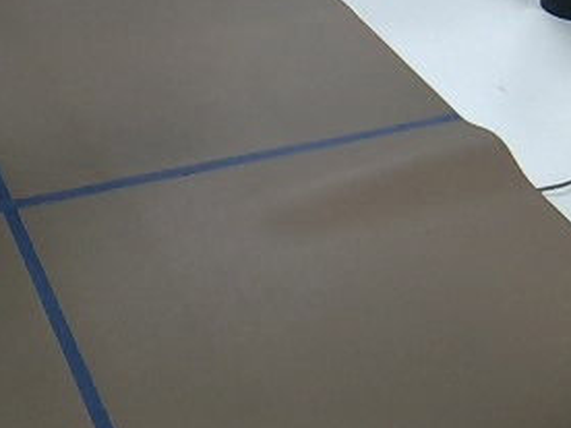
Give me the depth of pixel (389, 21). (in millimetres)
Approximately 1186 millimetres
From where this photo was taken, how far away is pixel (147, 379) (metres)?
Approximately 0.572 metres
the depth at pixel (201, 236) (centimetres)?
Approximately 68.0 centimetres
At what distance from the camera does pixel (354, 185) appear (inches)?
Approximately 29.6 inches
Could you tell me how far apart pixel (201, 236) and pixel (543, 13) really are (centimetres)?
Approximately 74.9 centimetres
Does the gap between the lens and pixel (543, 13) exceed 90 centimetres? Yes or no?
Yes
